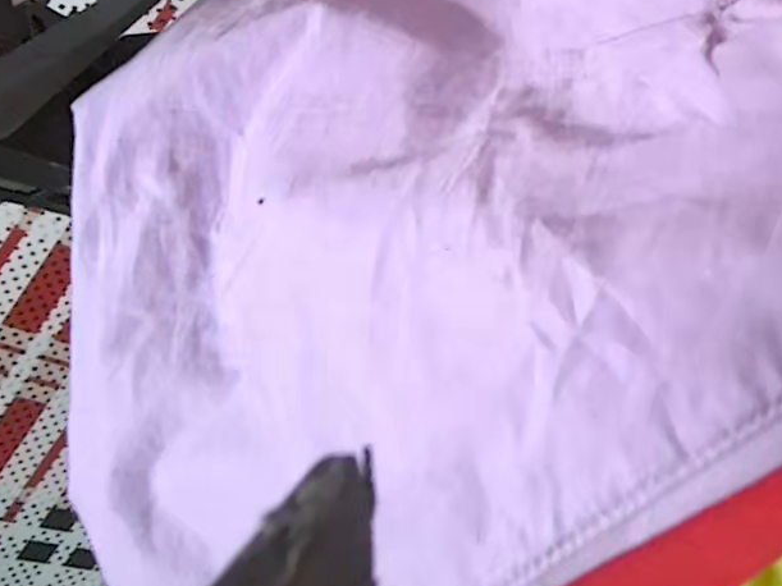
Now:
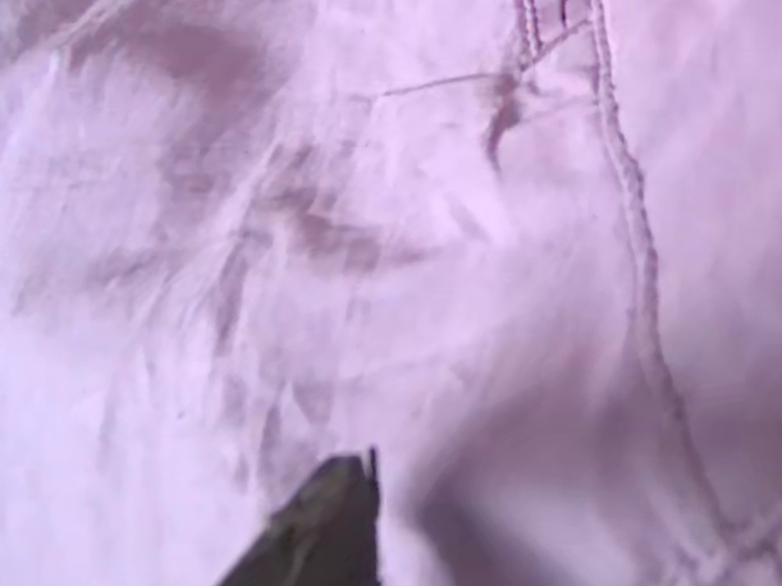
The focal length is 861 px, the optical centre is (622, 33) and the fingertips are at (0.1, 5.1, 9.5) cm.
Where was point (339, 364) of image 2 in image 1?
[580, 207]
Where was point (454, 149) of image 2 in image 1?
[672, 63]
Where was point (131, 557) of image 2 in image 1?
[405, 356]
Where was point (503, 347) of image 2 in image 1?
[732, 182]
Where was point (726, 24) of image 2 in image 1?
out of view
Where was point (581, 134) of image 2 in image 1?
out of view
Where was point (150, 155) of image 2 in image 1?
[394, 90]
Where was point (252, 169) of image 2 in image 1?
[482, 103]
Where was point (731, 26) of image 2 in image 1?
out of view
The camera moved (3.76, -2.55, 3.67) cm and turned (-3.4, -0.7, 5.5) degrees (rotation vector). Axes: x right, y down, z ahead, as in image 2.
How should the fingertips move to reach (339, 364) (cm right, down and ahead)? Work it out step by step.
Match in image 1: (580, 207)
Lens distortion: small
Corrected for the turn = (580, 207) rotated by (3.4, 0.7, -5.5) degrees = (605, 157)
Parallax in x = 605 - 339 = 266 px
Pixels from centre = 605 - 622 = -17 px
Depth = (focal length * move right - pixels from centre * move ahead) / parallax = (861 * 3.76 - (-17) * 3.67) / 266 = (3237.36 - (-62.39)) / 266 = 3299.75 / 266 = 12.4 cm
Right of the camera ~ -4.1 cm
Down from the camera ~ 4.4 cm
From the fingertips = (right, down, depth) - fingertips = (-4.1, 4.4, 12.4) - (0.1, 5.1, 9.5) = (-4.2, -0.7, 2.9) cm
If I closed now, would that point be between the fingertips? no
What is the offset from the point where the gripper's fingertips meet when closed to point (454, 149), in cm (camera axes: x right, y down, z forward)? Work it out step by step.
Match in image 1: (672, 63)
Lens distortion: small
Corrected for the turn = (672, 63) rotated by (3.4, 0.7, -5.5) degrees = (683, 7)
Parallax in x = 683 - 454 = 229 px
Pixels from centre = 683 - 622 = 61 px
Depth = (focal length * move right - pixels from centre * move ahead) / parallax = (861 * 3.76 - 61 * 3.67) / 229 = (3237.36 - 223.87) / 229 = 3013.49 / 229 = 13.2 cm
Right of the camera = (x - centre x) * depth / focal length = (454 - 622) * 13.2 / 861 = -2.6 cm
Down from the camera = (y - centre y) * depth / focal length = (149 - 33) * 13.2 / 861 = 1.8 cm
From the fingertips = (right, down, depth) - fingertips = (-2.6, 1.8, 13.2) - (0.1, 5.1, 9.5) = (-2.7, -3.3, 3.7) cm
If I closed now, would that point be between the fingertips? no
